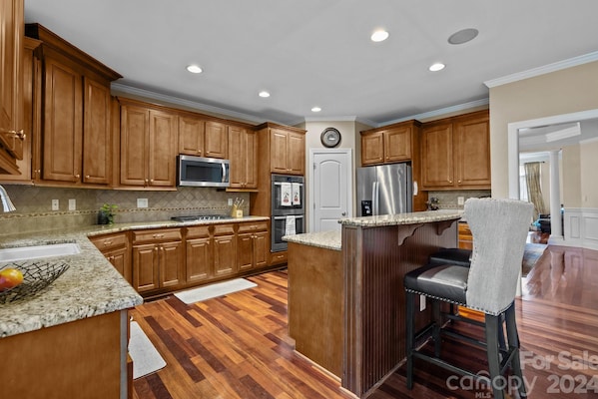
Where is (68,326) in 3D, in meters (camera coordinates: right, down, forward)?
(-0.64, 0.35, 0.79)

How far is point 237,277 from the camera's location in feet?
13.6

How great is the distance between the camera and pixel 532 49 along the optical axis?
2672 mm

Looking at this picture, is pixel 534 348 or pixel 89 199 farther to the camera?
pixel 89 199

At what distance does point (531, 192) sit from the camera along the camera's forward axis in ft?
26.3

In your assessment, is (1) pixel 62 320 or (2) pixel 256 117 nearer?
(1) pixel 62 320

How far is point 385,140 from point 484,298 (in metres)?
3.69

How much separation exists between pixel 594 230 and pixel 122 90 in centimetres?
878

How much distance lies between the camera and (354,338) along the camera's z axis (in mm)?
1682

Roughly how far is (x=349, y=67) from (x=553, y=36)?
1851 millimetres

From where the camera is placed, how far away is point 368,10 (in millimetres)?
2164

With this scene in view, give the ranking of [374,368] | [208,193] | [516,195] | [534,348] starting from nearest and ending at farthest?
[374,368], [534,348], [516,195], [208,193]

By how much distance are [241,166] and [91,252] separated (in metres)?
2.93

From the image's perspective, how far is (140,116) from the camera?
139 inches

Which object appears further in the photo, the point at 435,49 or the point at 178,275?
the point at 178,275

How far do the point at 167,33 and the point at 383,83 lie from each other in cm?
252

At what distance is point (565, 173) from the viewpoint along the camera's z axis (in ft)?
20.0

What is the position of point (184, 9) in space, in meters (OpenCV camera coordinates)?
(-0.90, -1.49, 2.18)

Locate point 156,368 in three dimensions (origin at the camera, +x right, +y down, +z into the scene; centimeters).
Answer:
(-100, 119, 198)

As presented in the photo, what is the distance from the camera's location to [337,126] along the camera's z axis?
508cm

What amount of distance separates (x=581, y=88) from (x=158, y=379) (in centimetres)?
466

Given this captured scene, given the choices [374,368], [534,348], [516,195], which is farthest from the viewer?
[516,195]

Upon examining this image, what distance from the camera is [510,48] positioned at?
8.70 feet
